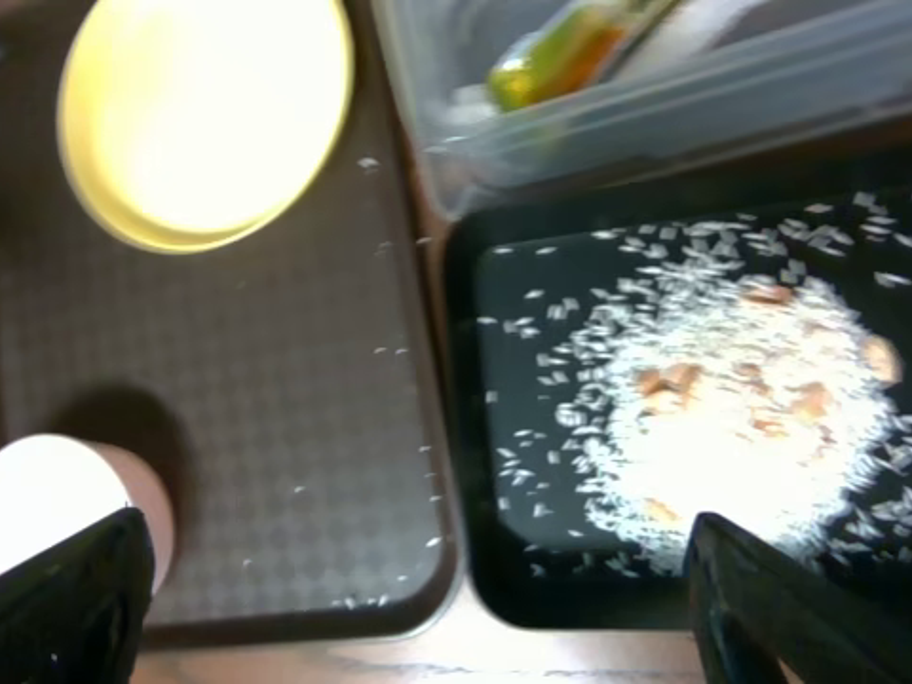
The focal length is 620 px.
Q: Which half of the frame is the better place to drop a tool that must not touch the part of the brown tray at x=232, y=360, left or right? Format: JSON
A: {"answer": "right"}
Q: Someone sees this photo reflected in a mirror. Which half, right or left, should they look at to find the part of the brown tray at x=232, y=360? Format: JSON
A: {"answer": "right"}
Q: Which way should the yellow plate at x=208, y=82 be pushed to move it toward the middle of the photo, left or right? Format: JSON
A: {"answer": "right"}
